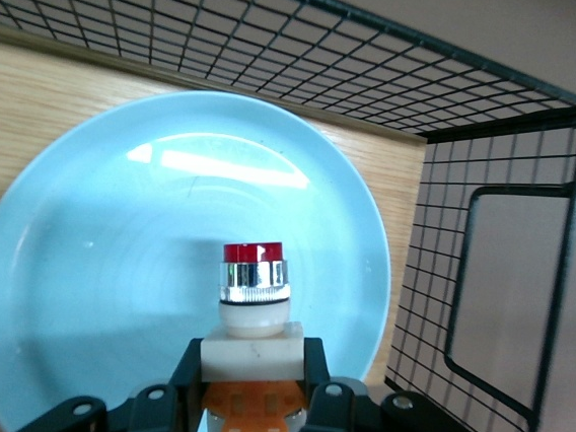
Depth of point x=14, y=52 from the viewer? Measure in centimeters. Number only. 18.5
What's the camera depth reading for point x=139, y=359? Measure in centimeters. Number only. 20.6
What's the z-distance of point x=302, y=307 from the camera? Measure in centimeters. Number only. 23.9
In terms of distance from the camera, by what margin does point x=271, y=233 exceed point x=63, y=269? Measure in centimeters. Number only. 3.9
